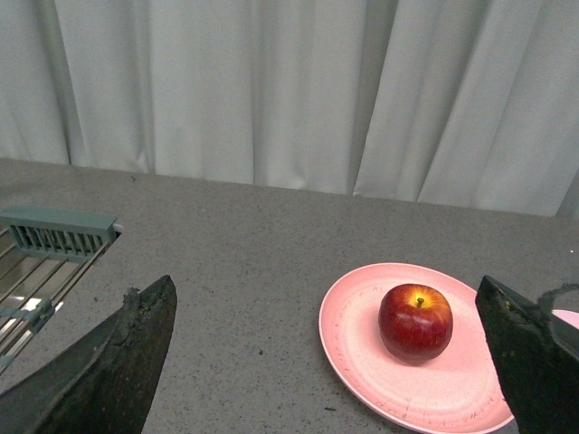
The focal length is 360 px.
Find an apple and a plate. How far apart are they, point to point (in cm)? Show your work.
Apple: at (414, 316), depth ≈ 36.7 cm
Plate: at (450, 393), depth ≈ 37.3 cm
Offset across the image ≈ 9.3 cm
Depth offset = 37.3 - 36.7 = 0.6 cm
Total distance = √(offset across the image² + depth offset²) = √(9.3² + 0.6²) = 9.3 cm
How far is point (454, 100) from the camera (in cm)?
59.4
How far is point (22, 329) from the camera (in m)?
0.461
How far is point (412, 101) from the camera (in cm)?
60.9
